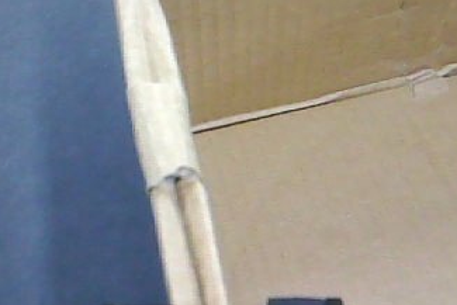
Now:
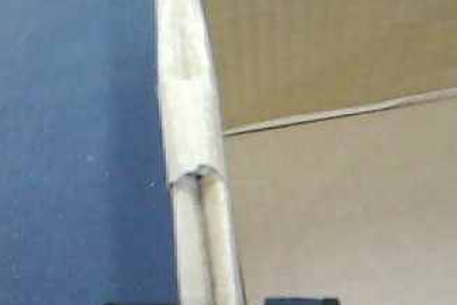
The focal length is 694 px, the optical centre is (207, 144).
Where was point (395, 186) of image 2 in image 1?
[339, 173]
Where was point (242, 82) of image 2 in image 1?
[191, 82]
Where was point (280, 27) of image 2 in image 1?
[226, 28]
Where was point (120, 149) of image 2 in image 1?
[64, 157]
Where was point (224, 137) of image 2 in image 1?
hidden
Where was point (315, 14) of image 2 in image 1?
[258, 14]
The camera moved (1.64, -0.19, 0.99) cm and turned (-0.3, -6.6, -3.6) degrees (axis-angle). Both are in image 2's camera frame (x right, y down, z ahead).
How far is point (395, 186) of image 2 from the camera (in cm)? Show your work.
In image 1: (339, 173)
Lens distortion: small
Corrected for the turn = (339, 173) rotated by (0.3, 6.6, 3.6) degrees = (422, 181)
Parallax in x = 422 − 395 = 27 px
Pixels from centre = 422 − 207 = 215 px
Depth = (focal length × move right − pixels from centre × move ahead) / parallax = (694 × 1.64 − 215 × 0.99) / 27 = (1138.16 − 212.85) / 27 = 925.31 / 27 = 34.3 cm
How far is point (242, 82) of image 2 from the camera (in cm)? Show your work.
In image 1: (191, 82)
Lens distortion: small
Corrected for the turn = (191, 82) rotated by (0.3, 6.6, 3.6) degrees = (275, 80)
Parallax in x = 275 − 242 = 33 px
Pixels from centre = 275 − 207 = 68 px
Depth = (focal length × move right − pixels from centre × move ahead) / parallax = (694 × 1.64 − 68 × 0.99) / 33 = (1138.16 − 67.32) / 33 = 1070.84 / 33 = 32.4 cm
